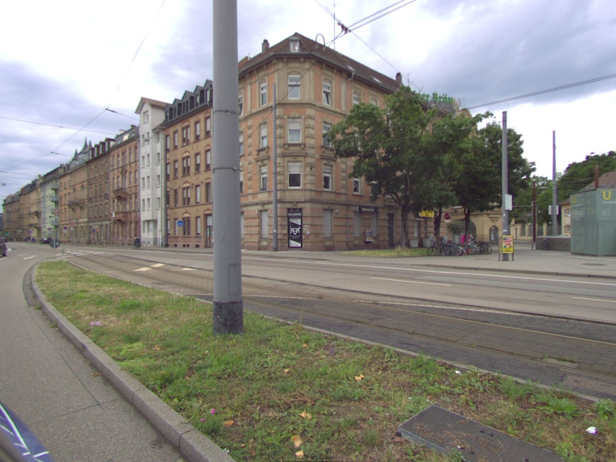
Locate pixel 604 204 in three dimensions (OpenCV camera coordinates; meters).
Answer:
(18.14, -1.60, 23.21)

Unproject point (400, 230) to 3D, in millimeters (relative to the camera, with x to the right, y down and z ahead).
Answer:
(8188, -82, 33608)

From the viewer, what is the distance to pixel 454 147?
23931 mm

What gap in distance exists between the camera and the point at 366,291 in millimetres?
10133

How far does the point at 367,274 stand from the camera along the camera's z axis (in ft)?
48.5

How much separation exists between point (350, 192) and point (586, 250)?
18.0 m

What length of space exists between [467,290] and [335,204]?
2292cm

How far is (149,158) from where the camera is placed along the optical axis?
4946 centimetres

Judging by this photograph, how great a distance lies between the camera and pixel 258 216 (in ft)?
108

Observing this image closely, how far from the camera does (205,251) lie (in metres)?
38.8

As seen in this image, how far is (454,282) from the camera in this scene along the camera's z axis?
1205 centimetres

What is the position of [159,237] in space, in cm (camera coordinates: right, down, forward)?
(-1855, 78, 4850)

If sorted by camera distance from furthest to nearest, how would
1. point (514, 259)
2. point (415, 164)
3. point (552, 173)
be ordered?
1. point (552, 173)
2. point (415, 164)
3. point (514, 259)

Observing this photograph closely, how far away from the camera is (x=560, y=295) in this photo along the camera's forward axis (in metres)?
9.05

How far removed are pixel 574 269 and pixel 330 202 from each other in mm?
19535

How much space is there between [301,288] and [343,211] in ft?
76.7

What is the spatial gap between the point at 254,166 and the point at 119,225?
1396 inches

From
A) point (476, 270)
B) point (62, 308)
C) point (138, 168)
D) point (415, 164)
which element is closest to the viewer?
point (62, 308)

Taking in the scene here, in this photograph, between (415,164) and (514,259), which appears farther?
(415,164)

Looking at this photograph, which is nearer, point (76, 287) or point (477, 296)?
point (477, 296)

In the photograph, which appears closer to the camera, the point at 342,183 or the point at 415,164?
the point at 415,164

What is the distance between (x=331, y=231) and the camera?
32.8m

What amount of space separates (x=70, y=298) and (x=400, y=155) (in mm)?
19323
